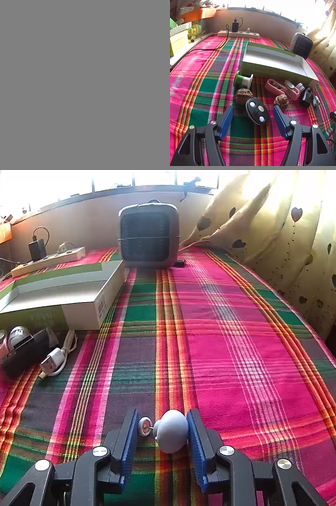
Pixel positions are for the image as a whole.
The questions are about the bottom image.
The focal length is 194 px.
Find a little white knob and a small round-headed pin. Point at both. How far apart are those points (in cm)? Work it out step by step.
Little white knob: at (172, 433), depth ≈ 10.0 cm
Small round-headed pin: at (144, 426), depth ≈ 11.9 cm
Difference across the image ≈ 1.7 cm
Depth difference = 11.9 - 10.0 = 1.9 cm
Total distance = √(difference across the image² + depth difference²) = √(1.7² + 1.9²) = 2.5 cm
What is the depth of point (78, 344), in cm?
18.6
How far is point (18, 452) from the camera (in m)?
0.105
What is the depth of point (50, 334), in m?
0.170
